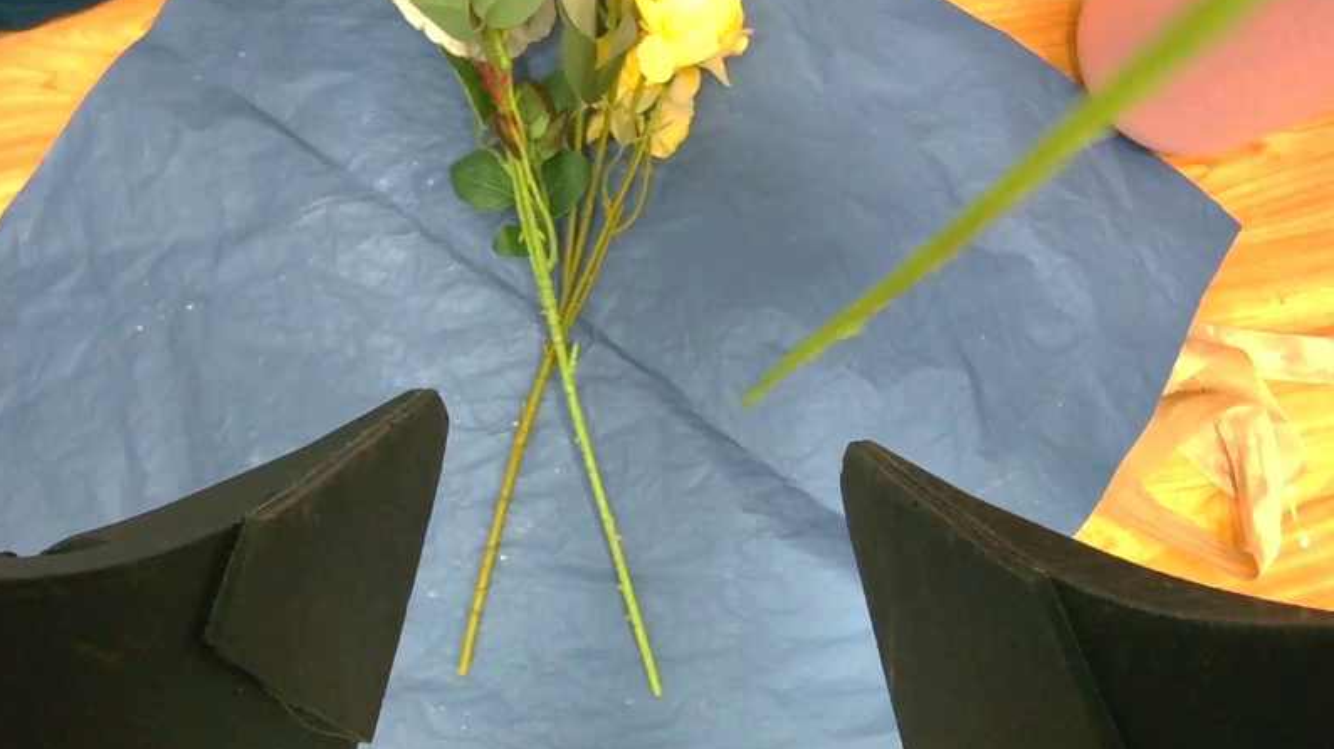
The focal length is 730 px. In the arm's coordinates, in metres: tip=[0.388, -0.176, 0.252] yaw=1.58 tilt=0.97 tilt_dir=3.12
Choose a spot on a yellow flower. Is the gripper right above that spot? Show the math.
Yellow flower: pixel (693, 15)
Spot straight below the gripper: (616, 437)
Offset right in the picture ≈ 0.030 m
Offset up in the picture ≈ 0.192 m
Picture right, in the arm's axes = (cos(yaw), sin(yaw)) = (cos(1.58), sin(1.58)) = (-0.009, 1.000)
Picture up, in the arm's axes = (-sin(yaw), cos(yaw)) = (-1.000, -0.009)
Move = offset right · picture right + offset up · picture up = 0.030 · (-0.009, 1.000) + 0.192 · (-1.000, -0.009) = (-0.192, 0.028) m
New position = tip + move = (0.388, -0.176) + (-0.192, 0.028) = (0.196, -0.148) m
Length of the move = √((-0.192)² + 0.028²) = 0.194 m
Lined up (within 0.02 m)? 0.194 ≥ 0.02, so no
